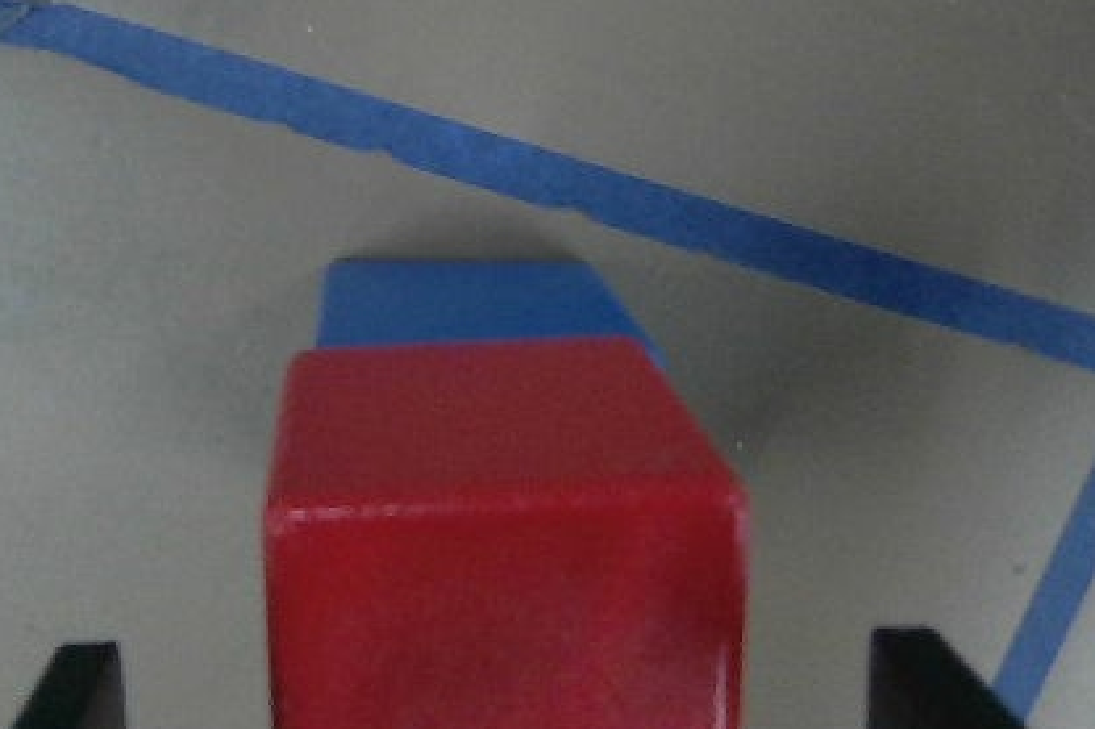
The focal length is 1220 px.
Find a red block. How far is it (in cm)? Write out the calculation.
Position in the image: (506, 522)
Edges: (269, 596), (743, 596)
Span in pixels = 743 - 269 = 474 px
Actual span ≈ 4.8 cm
Distance from the camera = focal length · actual span / span in pixels = 1220 · 4.8 / 474 = 12.4 cm
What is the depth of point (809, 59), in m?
0.211
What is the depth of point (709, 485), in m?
0.123
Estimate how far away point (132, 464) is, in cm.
22.3
